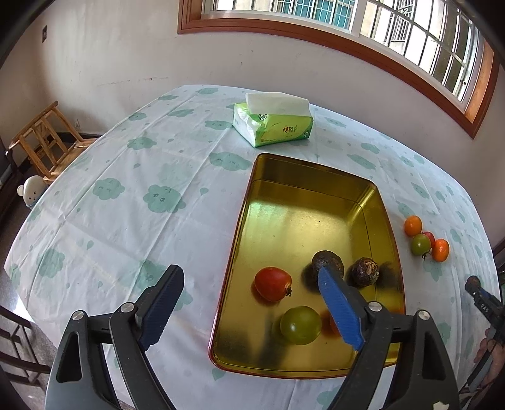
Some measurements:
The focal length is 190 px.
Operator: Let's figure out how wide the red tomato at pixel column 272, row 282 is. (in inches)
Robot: Approximately 1.3 in.
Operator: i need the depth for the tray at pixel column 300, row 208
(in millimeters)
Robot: Looks like 254 mm.
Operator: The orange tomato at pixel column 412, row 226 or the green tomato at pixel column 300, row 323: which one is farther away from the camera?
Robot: The orange tomato is further.
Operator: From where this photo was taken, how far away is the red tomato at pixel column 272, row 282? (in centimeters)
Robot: 16.3 cm or so.
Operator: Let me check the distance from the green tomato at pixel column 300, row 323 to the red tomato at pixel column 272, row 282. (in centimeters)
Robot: Estimated: 4.5 cm.
